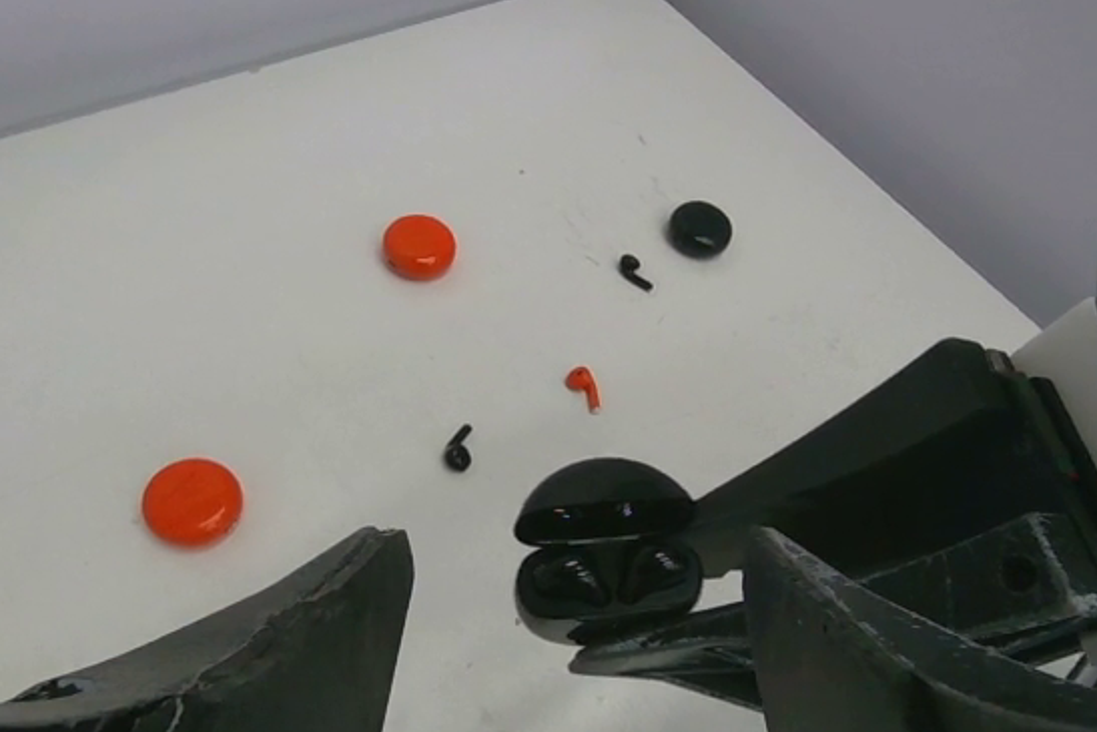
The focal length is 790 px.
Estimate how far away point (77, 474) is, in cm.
42.2
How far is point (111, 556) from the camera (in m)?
0.405
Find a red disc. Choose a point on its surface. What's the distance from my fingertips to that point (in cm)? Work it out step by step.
Where the fingertips would meet: at (570, 544), depth ~ 14.9 cm
Red disc: at (193, 500), depth ~ 41.1 cm
Ahead = object depth - fingertip depth = 41.1 - 14.9 = 26.2 cm
Right of the fingertips ~ -19.8 cm
Down from the fingertips ~ 0.9 cm
Total distance = sqrt(ahead**2 + right**2 + down**2) = sqrt(26.2**2 + (-19.8)**2 + 0.9**2) = 32.9 cm
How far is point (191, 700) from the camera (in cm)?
7.1
